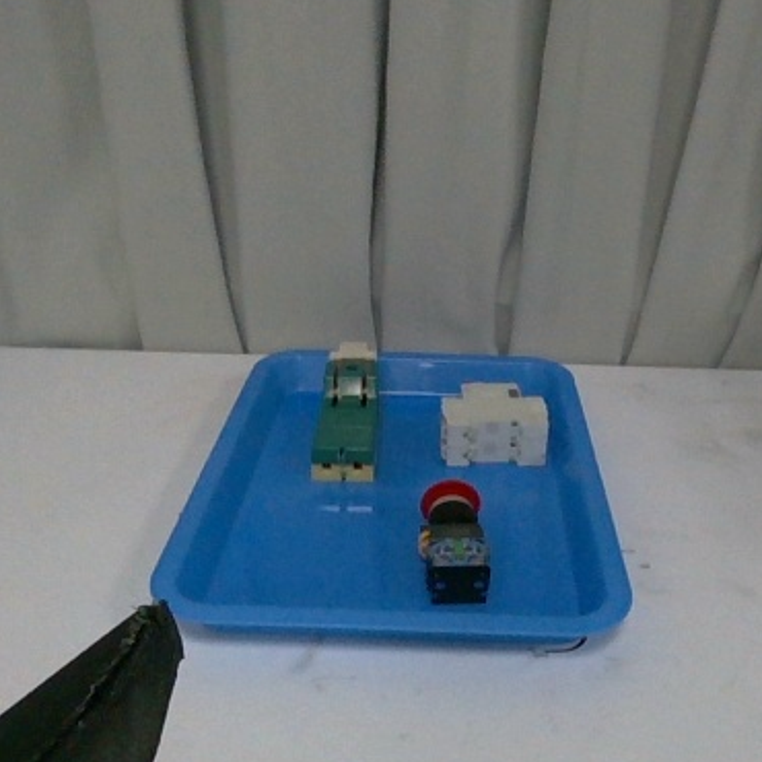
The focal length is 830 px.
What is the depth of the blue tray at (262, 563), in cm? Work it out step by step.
Physical span ≈ 26.2 cm
Edge pixels: (195, 483), (609, 505)
Span in the image = √((609 − 195)² + (505 − 483)²) = 415 px
Distance = focal length × physical span ÷ span in the image = 830 × 26.2 ÷ 415 = 52.4 cm
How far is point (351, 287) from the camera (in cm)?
71.1
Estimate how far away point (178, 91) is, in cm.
62.1
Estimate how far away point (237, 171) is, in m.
0.65
